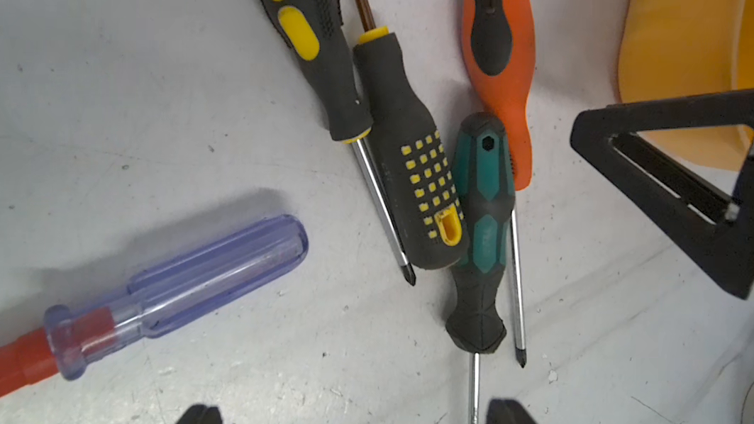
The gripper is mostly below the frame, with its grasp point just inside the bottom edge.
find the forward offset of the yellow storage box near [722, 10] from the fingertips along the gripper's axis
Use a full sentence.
To be level with the yellow storage box near [722, 10], the gripper must still advance 18.0 centimetres.
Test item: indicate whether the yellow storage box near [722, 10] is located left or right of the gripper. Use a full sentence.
Compared with the jaws, the yellow storage box near [722, 10] is off to the right.
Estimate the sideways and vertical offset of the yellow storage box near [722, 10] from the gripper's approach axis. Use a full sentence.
The sideways and vertical offset from the gripper's axis to the yellow storage box near [722, 10] is 19.3 centimetres to the right and 3.8 centimetres up.
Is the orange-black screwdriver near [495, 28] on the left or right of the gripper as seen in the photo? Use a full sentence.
Relative to my fingers, the orange-black screwdriver near [495, 28] is on my right.
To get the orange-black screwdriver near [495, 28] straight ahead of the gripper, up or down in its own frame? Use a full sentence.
To aim directly at the orange-black screwdriver near [495, 28], the end effector must shift, in its own frame, up.
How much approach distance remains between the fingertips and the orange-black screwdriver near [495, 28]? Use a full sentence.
Moving straight along its axis, the tool tip reaches the level of the orange-black screwdriver near [495, 28] after 14.0 centimetres.
